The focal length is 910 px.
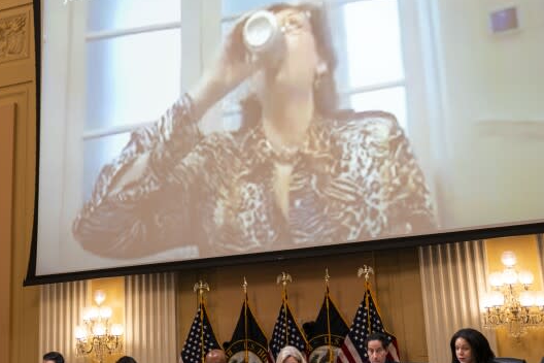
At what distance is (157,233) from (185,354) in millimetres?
1248

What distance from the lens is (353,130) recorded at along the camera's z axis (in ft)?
28.6

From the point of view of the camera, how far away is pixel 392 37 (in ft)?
28.8

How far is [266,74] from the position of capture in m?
9.16

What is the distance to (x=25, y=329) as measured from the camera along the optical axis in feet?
33.2

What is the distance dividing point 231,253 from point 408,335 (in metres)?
1.85

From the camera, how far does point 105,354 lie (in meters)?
9.60

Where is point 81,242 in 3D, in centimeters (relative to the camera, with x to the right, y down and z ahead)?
(-202, 65, 961)

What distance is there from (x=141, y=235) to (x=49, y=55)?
2.44m

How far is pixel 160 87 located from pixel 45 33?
5.37 ft

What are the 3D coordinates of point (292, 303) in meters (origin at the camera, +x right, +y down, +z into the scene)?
(0.20, 1.20, 8.98)

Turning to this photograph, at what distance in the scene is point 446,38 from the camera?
859 centimetres

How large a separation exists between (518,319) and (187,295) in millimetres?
3311

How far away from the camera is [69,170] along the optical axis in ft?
32.2

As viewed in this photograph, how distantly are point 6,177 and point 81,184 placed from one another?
135cm

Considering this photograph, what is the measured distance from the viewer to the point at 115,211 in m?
9.51

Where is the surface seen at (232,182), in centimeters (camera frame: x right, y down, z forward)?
(-40, 1, 909)

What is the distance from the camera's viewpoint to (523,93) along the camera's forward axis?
8213 mm
